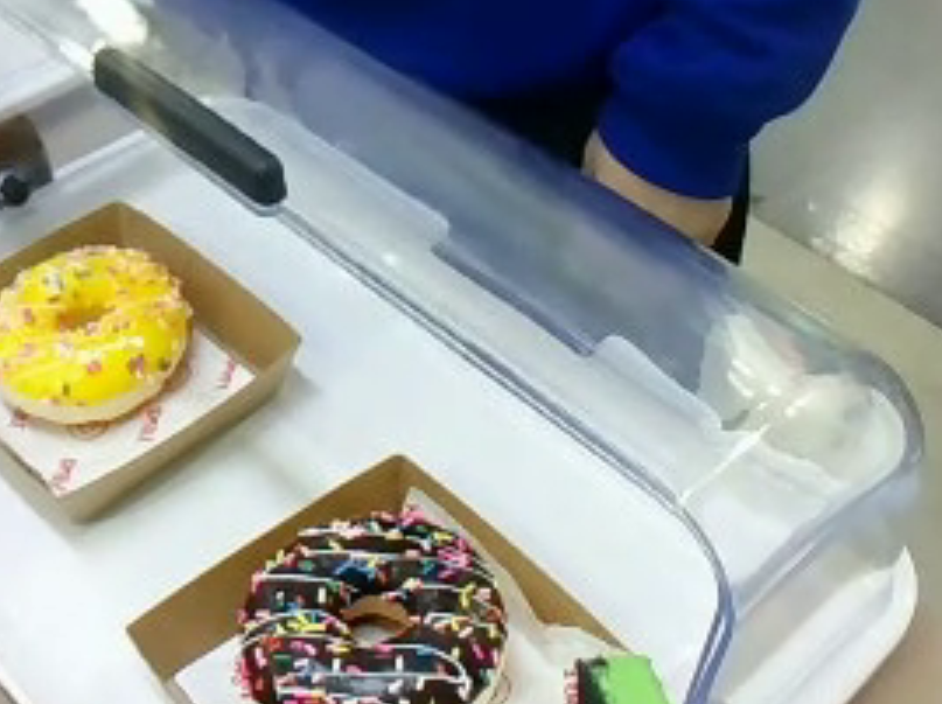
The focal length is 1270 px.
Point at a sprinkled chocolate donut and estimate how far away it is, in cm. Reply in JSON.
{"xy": [400, 688], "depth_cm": 41.0}
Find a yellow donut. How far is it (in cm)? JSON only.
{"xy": [89, 327], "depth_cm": 55.3}
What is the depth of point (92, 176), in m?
0.66
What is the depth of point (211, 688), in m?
0.45
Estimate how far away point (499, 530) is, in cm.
47.1
